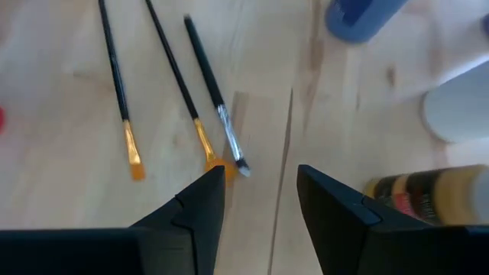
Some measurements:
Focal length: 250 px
Q: If sunlight bounced off a mirror at the grey-blue paint bottle at 357,17 and landed on the thin paintbrush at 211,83, which way in the frame would the reflected light travel, left or right? Return JSON.
A: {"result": "left"}
Q: If a vertical line swept across the image from right to left, which would it hit last: the grey-blue paint bottle at 357,17 or the thin paintbrush? Return JSON.
A: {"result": "the thin paintbrush"}
Q: With y pointing up, when moving the mouse from the grey-blue paint bottle at 357,17 to the thin paintbrush, is the vertical offset positive or negative? Return JSON.
A: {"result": "negative"}
